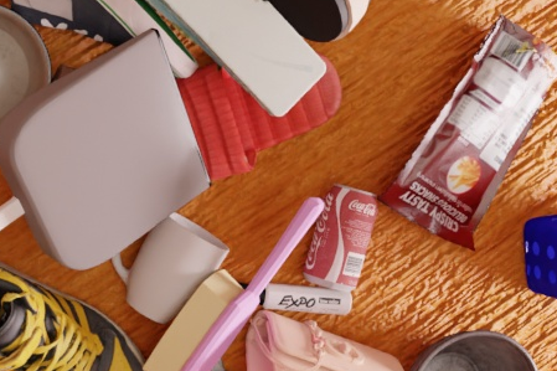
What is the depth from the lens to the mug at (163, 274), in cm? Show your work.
Edge pixels: (203, 228), (131, 306)
True size across the view ≈ 9.9 cm
Apparent size = √((203 - 131)² + (306 - 228)²) = 106 px
Focal length ≈ 1140 px
Depth = focal length · true size / apparent size = 1140 · 9.9 / 106 = 106.5 cm
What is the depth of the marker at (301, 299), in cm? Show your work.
Edge pixels: (262, 296), (352, 303)
True size across the view ≈ 8.8 cm
Apparent size = √((352 - 262)² + (303 - 296)²) = 90 px
Depth = focal length · true size / apparent size = 1140 · 8.8 / 90 = 111.5 cm
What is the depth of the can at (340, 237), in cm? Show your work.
Edge pixels: (354, 187), (327, 287)
True size across the view ≈ 10.0 cm
Apparent size = √((354 - 327)² + (287 - 187)²) = 104 px
Depth = focal length · true size / apparent size = 1140 · 10.0 / 104 = 109.6 cm
